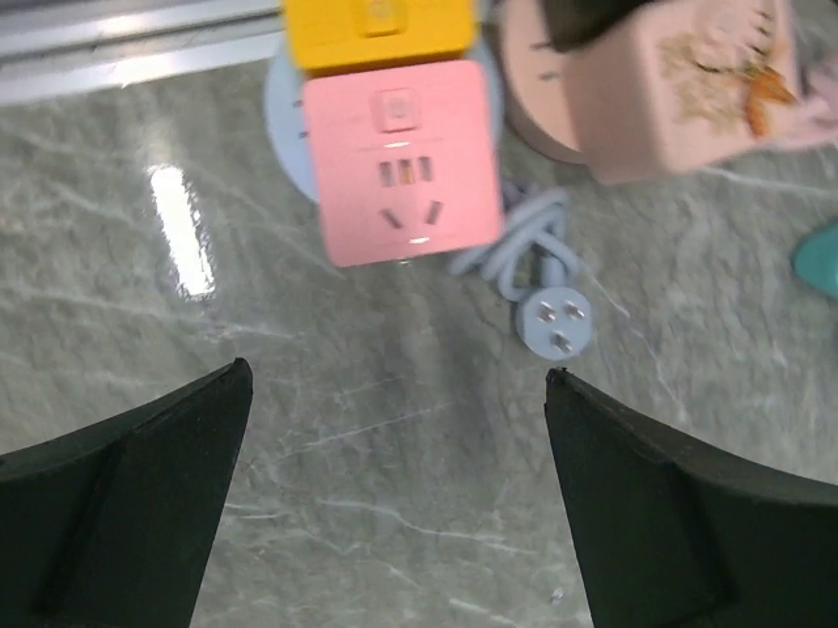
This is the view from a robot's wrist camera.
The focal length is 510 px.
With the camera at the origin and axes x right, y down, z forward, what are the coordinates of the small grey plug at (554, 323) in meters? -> (0.067, 0.003, 0.248)
